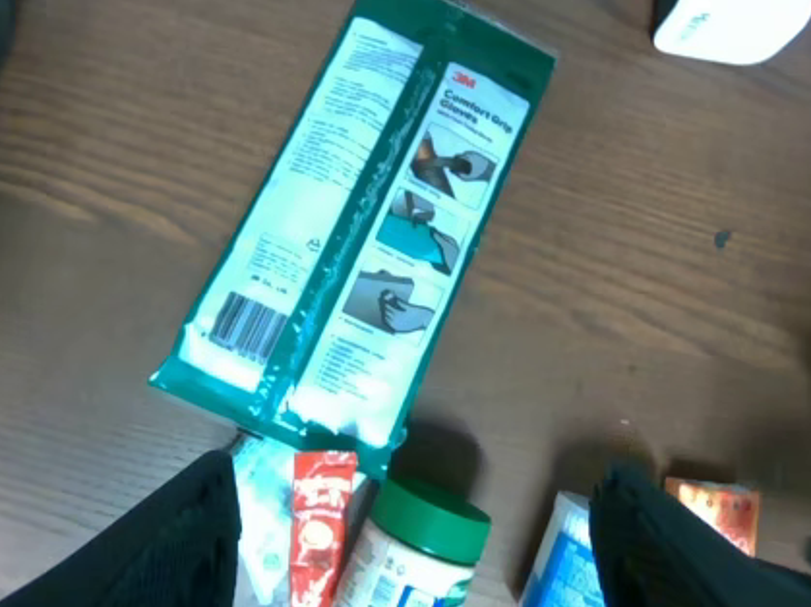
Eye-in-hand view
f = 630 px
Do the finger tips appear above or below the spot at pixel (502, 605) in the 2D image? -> Above.
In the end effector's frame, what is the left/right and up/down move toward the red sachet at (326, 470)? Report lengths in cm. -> Left by 5.1 centimetres, then down by 17.2 centimetres.
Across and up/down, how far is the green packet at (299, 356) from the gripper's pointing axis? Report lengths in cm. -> Left by 6.9 centimetres, then down by 12.6 centimetres.
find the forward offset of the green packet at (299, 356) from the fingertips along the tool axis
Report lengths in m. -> 0.225 metres.
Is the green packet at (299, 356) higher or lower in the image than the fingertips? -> Higher.
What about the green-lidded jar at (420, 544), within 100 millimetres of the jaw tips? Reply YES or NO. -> NO.
